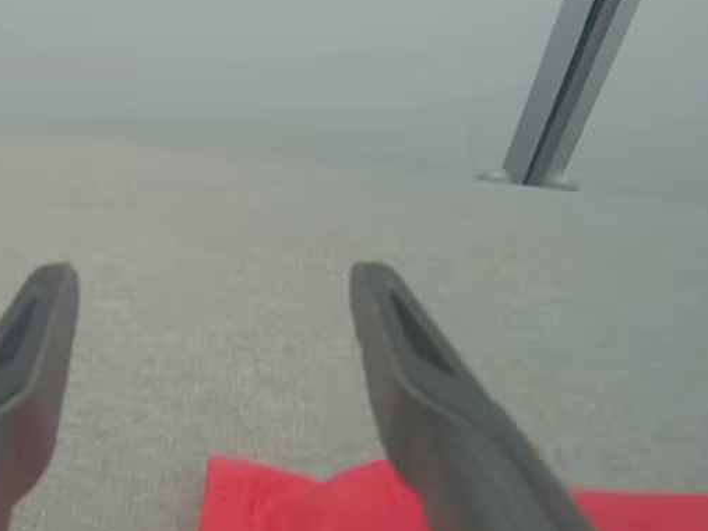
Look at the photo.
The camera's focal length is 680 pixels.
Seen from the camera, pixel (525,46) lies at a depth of 69.2 centimeters.
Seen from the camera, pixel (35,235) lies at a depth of 31.1 centimeters.
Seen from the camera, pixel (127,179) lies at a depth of 37.0 centimeters.
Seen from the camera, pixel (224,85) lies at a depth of 67.7 centimeters.
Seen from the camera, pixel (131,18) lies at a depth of 62.8 centimeters.
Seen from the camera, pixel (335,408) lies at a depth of 26.0 centimeters.
